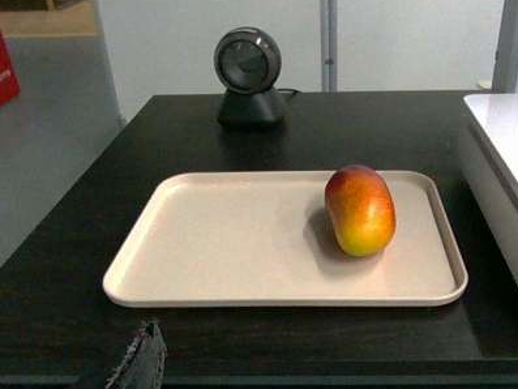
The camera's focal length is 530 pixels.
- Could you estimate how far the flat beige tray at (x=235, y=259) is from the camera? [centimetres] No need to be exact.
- It's roughly 48 centimetres from the lens.
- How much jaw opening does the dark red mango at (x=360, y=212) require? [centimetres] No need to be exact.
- Around 6 centimetres across.
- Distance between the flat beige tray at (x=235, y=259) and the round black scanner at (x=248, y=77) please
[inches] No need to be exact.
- About 13 inches apart.
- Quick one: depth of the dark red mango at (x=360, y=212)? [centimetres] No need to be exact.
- I'd say 45 centimetres.
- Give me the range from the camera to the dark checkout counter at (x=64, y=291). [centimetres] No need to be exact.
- It's roughly 45 centimetres from the lens.
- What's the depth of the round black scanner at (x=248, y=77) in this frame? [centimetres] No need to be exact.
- Roughly 72 centimetres.
